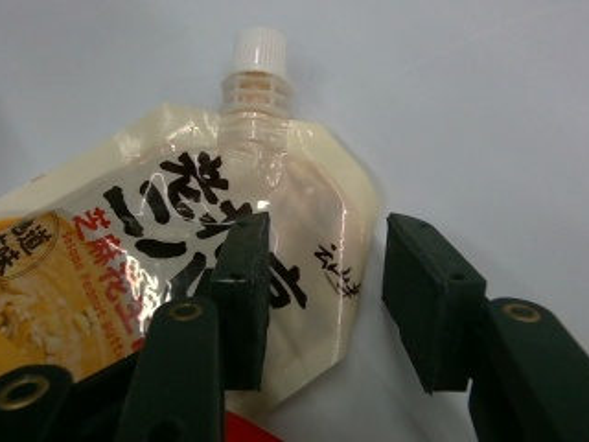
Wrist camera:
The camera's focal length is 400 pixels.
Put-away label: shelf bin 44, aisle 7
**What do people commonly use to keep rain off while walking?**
An umbrella

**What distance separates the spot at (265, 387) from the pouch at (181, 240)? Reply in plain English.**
Roughly 0.045 m.

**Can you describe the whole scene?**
A shiny cream-coloured pouch with a white capped spout lies on a plain, pale surface, printed with large black characters, red text and a food picture. Two dark gripper fingers reach in from the bottom, one over the pouch and the other just to its right. A bit of something red shows at the bottom edge.

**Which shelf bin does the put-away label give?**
The label gives shelf bin 44.

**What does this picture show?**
It shows a dark two-fingered gripper with one finger over a cream-coloured food pouch that has a spout and Chinese writing.

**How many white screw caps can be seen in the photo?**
Just one

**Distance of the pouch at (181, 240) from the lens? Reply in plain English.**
About 0.110 m from the camera.

